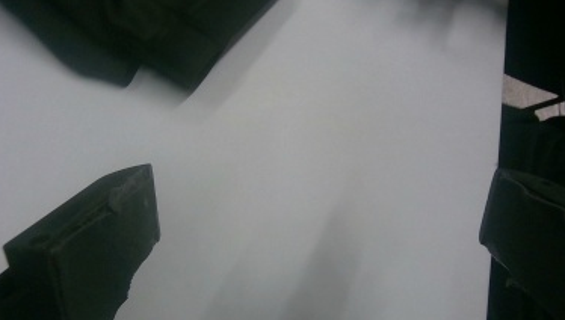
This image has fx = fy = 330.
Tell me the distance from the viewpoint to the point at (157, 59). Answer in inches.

6.9 inches

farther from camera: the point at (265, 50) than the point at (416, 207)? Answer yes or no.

yes

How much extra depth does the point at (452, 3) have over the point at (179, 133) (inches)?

7.0 inches

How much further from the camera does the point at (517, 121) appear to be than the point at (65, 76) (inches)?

5.6 inches

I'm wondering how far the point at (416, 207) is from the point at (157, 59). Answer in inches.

6.4 inches

